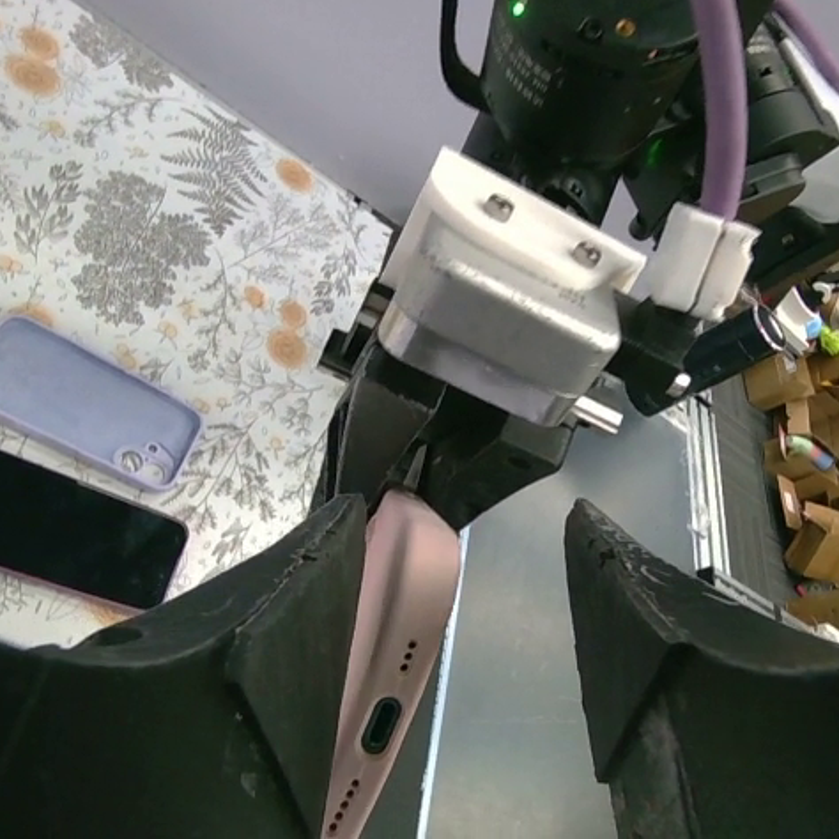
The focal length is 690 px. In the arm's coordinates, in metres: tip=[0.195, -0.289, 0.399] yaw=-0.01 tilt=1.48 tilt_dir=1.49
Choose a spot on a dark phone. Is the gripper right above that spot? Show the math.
Dark phone: pixel (9, 512)
Going straight down, the gripper lands at: (448, 516)
Error right in the picture: about -0.066 m
Error up in the picture: about 0.119 m
Picture right, in the arm's axes = (cos(yaw), sin(yaw)) = (cos(-0.01), sin(-0.01)) = (1.000, -0.010)
Picture up, in the arm's axes = (-sin(yaw), cos(yaw)) = (0.010, 1.000)
Move = error right * picture right + error up * picture up = -0.066 * (1.000, -0.010) + 0.119 * (0.010, 1.000) = (-0.065, 0.120) m
New position = tip + move = (0.195, -0.289) + (-0.065, 0.120) = (0.130, -0.169) m
Distance to move = sqrt((-0.065)^2 + 0.120^2) = 0.136 m
Lined up (within 0.02 m)? 0.136 >= 0.02, so no
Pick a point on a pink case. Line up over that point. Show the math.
Pink case: pixel (409, 581)
Going straight down, the gripper lands at: (448, 516)
Error right in the picture: about -0.010 m
Error up in the picture: about -0.017 m
Picture right, in the arm's axes = (cos(yaw), sin(yaw)) = (cos(-0.01), sin(-0.01)) = (1.000, -0.010)
Picture up, in the arm's axes = (-sin(yaw), cos(yaw)) = (0.010, 1.000)
Move = error right * picture right + error up * picture up = -0.010 * (1.000, -0.010) + (-0.017) * (0.010, 1.000) = (-0.010, -0.017) m
New position = tip + move = (0.195, -0.289) + (-0.010, -0.017) = (0.185, -0.306) m
Distance to move = sqrt((-0.010)^2 + (-0.017)^2) = 0.01972 m
Lined up to begin with (within 0.02 m)? 0.01972 < 0.02, so yes
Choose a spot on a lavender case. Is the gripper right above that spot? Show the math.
Lavender case: pixel (29, 377)
Going straight down, the gripper lands at: (448, 516)
Error right in the picture: about -0.086 m
Error up in the picture: about 0.216 m
Picture right, in the arm's axes = (cos(yaw), sin(yaw)) = (cos(-0.01), sin(-0.01)) = (1.000, -0.010)
Picture up, in the arm's axes = (-sin(yaw), cos(yaw)) = (0.010, 1.000)
Move = error right * picture right + error up * picture up = -0.086 * (1.000, -0.010) + 0.216 * (0.010, 1.000) = (-0.084, 0.217) m
New position = tip + move = (0.195, -0.289) + (-0.084, 0.217) = (0.111, -0.072) m
Distance to move = sqrt((-0.084)^2 + 0.217^2) = 0.233 m
Lined up (within 0.02 m)? 0.233 >= 0.02, so no
